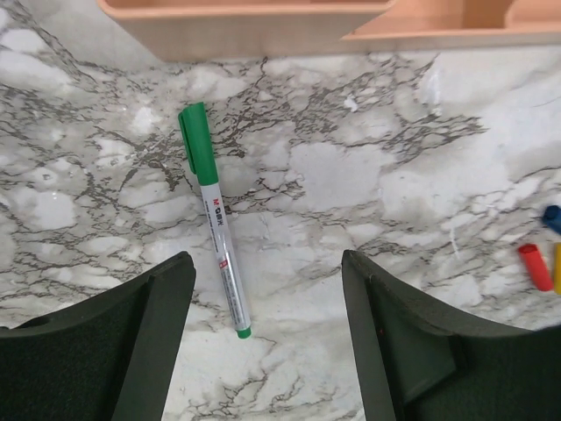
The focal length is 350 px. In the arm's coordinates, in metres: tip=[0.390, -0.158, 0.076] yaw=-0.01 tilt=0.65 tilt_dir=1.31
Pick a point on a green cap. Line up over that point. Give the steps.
Green cap: pixel (194, 123)
Where the gripper would land: (252, 223)
Offset right in the picture ≈ -0.030 m
Offset up in the picture ≈ 0.057 m
Picture right, in the arm's axes = (cos(yaw), sin(yaw)) = (cos(-0.01), sin(-0.01)) = (1.000, -0.010)
Picture up, in the arm's axes = (-sin(yaw), cos(yaw)) = (0.010, 1.000)
Move = offset right · picture right + offset up · picture up = -0.030 · (1.000, -0.010) + 0.057 · (0.010, 1.000) = (-0.029, 0.057) m
Target = tip + move = (0.390, -0.158) + (-0.029, 0.057) = (0.361, -0.101) m
Distance to move = √((-0.029)² + 0.057²) = 0.064 m
Lined up before the move (within 0.02 m)? 0.064 ≥ 0.02, so no
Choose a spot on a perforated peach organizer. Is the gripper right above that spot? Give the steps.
Perforated peach organizer: pixel (178, 30)
Where the gripper would land: (252, 223)
Offset right in the picture ≈ -0.030 m
Offset up in the picture ≈ 0.085 m
Picture right, in the arm's axes = (cos(yaw), sin(yaw)) = (cos(-0.01), sin(-0.01)) = (1.000, -0.010)
Picture up, in the arm's axes = (-sin(yaw), cos(yaw)) = (0.010, 1.000)
Move = offset right · picture right + offset up · picture up = -0.030 · (1.000, -0.010) + 0.085 · (0.010, 1.000) = (-0.029, 0.085) m
Target = tip + move = (0.390, -0.158) + (-0.029, 0.085) = (0.361, -0.073) m
Distance to move = √((-0.029)² + 0.085²) = 0.090 m
Lined up (within 0.02 m)? 0.090 ≥ 0.02, so no
